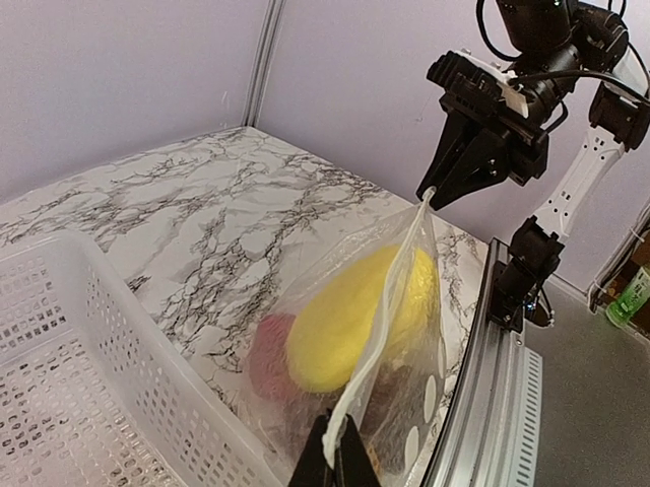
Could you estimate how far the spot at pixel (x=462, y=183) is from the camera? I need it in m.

roughly 0.264 meters

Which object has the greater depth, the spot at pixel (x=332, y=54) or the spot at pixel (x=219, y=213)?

the spot at pixel (x=332, y=54)

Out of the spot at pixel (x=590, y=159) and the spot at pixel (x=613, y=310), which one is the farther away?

the spot at pixel (x=613, y=310)

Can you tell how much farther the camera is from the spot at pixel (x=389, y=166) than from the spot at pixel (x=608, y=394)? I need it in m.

roughly 0.380 meters

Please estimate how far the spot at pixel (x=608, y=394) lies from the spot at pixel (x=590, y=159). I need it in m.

roughly 0.396 meters

